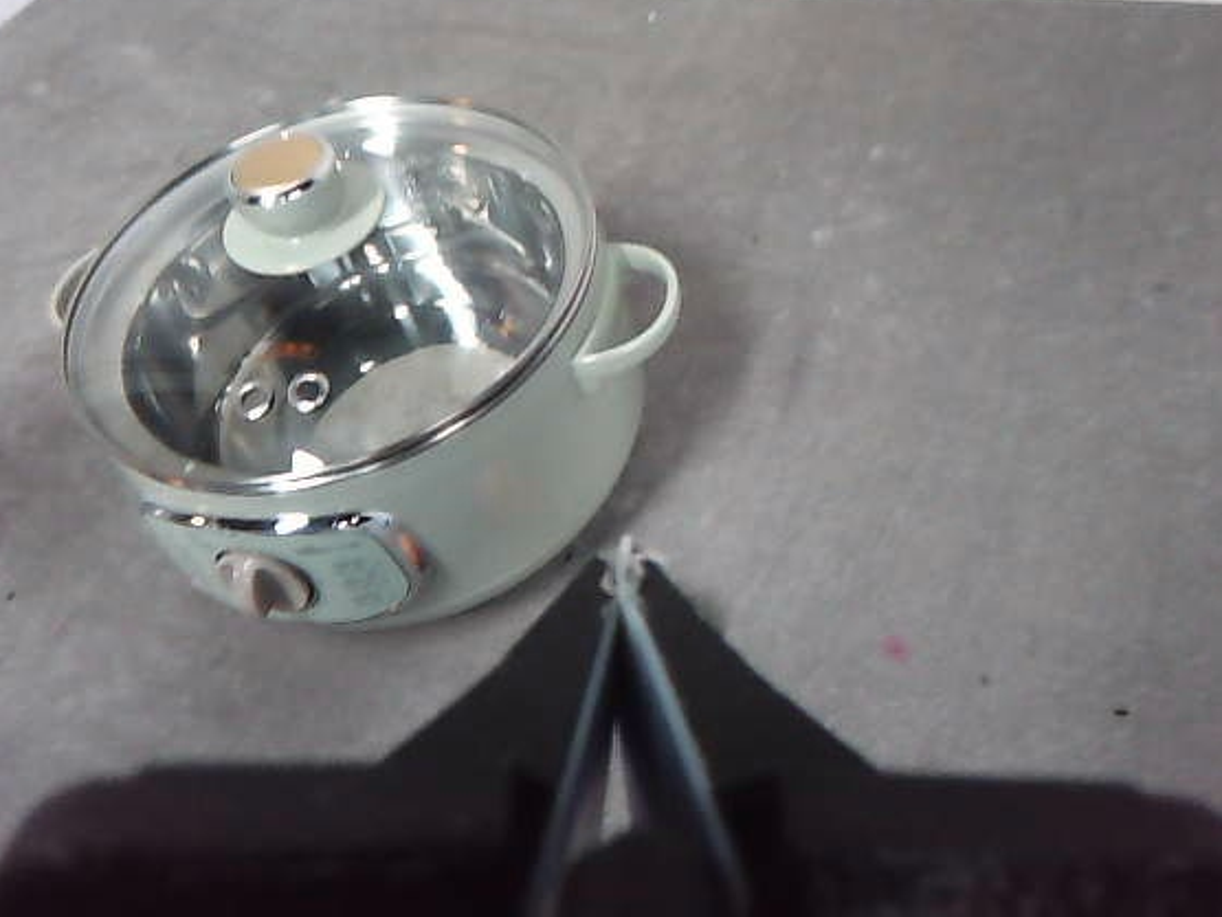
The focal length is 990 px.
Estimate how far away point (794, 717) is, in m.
0.089
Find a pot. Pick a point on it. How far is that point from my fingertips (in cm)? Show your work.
Where the fingertips would meet: pixel (630, 577), depth ≈ 13.4 cm
Pot: pixel (506, 489), depth ≈ 40.7 cm
Ahead = object depth - fingertip depth = 40.7 - 13.4 = 27.3 cm
Right of the fingertips ≈ -5.1 cm
Down from the fingertips ≈ 1.7 cm
Distance = √(ahead² + right² + down²) = √(27.3² + (-5.1)² + 1.7²) = 27.8 cm
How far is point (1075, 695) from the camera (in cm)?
40.5
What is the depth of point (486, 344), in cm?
54.4
